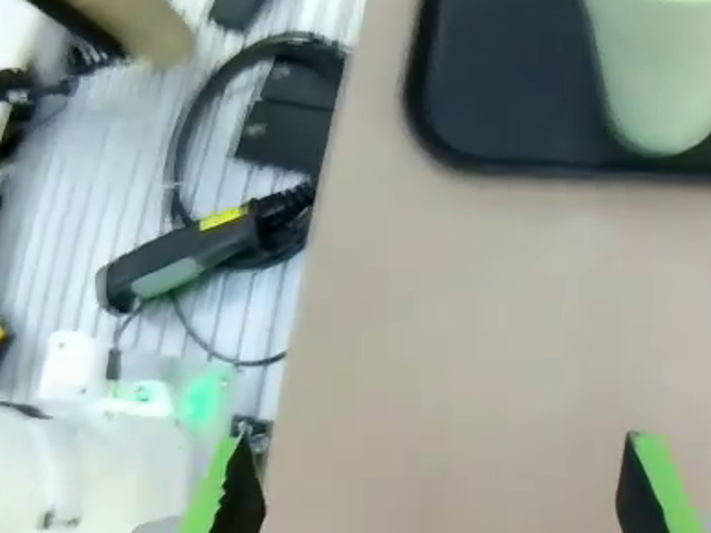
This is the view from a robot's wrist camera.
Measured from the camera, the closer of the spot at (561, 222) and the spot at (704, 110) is the spot at (704, 110).
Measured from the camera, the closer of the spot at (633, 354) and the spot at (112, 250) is the spot at (633, 354).
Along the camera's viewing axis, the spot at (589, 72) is 14.6 inches out.
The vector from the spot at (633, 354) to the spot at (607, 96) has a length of 5.5 inches.
